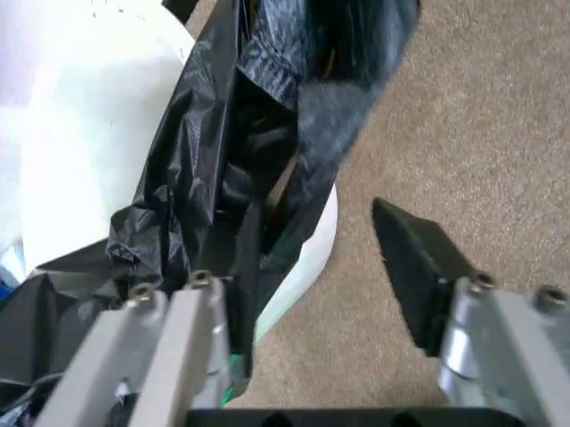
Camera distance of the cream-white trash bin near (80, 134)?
29.8 cm.

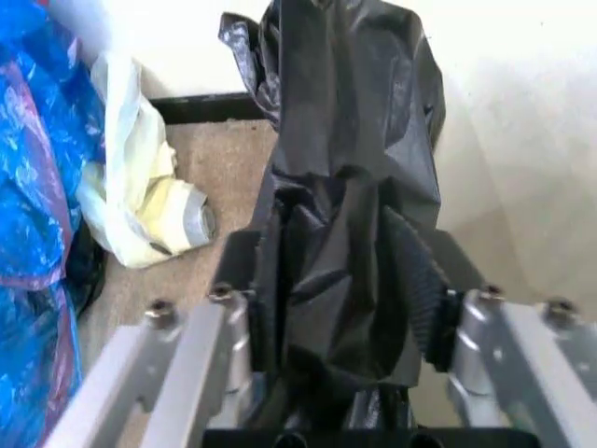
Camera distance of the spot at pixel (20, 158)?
41.5 cm.

